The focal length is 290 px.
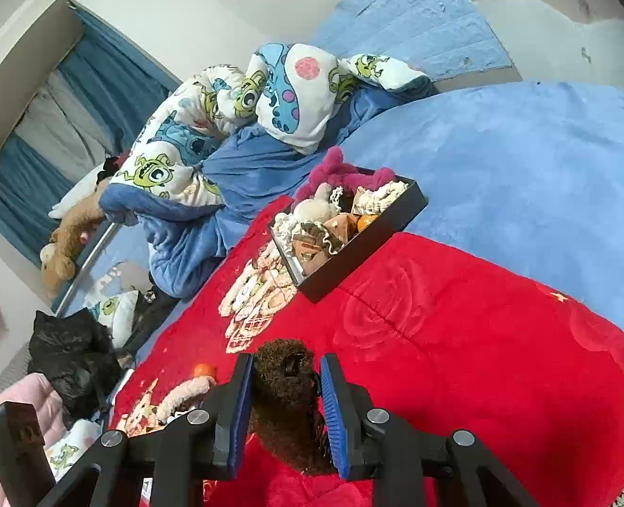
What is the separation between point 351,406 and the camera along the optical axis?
7.6 cm

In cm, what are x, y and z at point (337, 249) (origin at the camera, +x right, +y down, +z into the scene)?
(3.3, -0.6, 37.0)

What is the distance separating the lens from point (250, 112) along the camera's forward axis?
0.98 m

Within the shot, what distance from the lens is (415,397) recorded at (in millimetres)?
195

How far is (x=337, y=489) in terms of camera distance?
0.558ft

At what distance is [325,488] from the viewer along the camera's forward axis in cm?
17.7

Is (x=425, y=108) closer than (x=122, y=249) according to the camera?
Yes

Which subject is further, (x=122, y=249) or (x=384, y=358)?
(x=122, y=249)

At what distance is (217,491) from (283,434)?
0.816 feet

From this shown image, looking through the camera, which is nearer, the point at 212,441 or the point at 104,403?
the point at 212,441

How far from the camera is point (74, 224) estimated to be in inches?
44.43

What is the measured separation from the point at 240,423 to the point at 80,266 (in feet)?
5.36

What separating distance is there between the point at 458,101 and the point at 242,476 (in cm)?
73.0

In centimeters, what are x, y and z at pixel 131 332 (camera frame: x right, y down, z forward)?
(-87.4, 36.8, 117.6)

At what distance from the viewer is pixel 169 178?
2.894ft

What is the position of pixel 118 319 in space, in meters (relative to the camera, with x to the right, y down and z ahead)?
(-0.945, 0.302, 1.167)

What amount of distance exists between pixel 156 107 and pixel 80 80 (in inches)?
28.63

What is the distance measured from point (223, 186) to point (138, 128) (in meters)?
1.27

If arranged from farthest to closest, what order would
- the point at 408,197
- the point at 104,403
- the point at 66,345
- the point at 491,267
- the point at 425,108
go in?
the point at 66,345
the point at 104,403
the point at 425,108
the point at 408,197
the point at 491,267

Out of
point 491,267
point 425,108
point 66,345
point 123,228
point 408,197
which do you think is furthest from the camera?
point 123,228

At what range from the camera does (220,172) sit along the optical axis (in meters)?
0.98

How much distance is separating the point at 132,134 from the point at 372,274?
2.03 metres

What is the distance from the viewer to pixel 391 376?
0.22 m
